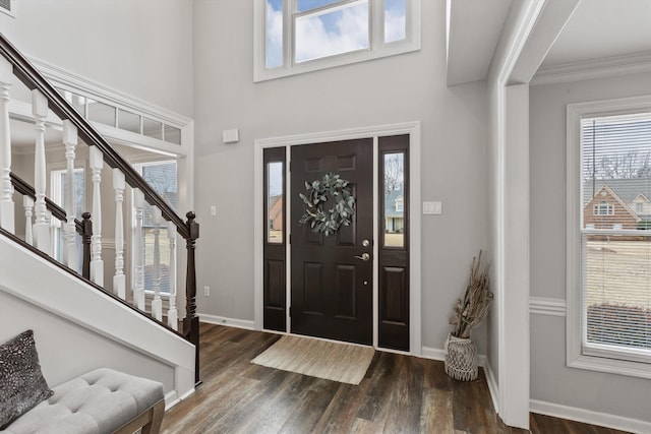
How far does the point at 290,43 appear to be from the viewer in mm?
3469

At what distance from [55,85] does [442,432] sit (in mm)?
3733

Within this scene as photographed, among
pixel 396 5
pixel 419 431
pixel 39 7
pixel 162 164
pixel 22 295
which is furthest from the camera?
pixel 162 164

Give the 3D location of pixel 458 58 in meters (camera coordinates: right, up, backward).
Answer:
(0.97, 1.16, -2.32)

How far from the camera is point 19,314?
1460 millimetres

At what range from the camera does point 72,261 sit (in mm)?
1690

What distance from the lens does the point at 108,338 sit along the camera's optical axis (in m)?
1.81

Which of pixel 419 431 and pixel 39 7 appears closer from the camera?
pixel 419 431

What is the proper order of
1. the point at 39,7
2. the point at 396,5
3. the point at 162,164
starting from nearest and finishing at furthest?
the point at 39,7, the point at 396,5, the point at 162,164

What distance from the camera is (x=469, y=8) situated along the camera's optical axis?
67.8 inches

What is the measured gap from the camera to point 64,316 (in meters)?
1.60

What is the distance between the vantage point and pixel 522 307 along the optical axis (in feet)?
6.28

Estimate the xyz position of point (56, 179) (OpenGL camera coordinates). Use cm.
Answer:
(-421, 59, -498)

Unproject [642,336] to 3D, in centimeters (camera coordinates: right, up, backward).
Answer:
(191, -72, -192)

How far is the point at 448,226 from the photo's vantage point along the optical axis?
111 inches

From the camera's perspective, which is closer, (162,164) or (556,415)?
(556,415)

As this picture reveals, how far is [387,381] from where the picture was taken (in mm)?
2457

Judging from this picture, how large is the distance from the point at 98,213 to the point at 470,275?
2.74 meters

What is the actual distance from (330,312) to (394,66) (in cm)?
248

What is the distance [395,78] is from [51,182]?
17.7 ft

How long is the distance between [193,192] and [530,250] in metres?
3.44

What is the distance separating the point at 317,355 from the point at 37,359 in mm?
2014

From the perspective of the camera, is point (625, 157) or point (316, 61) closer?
point (625, 157)
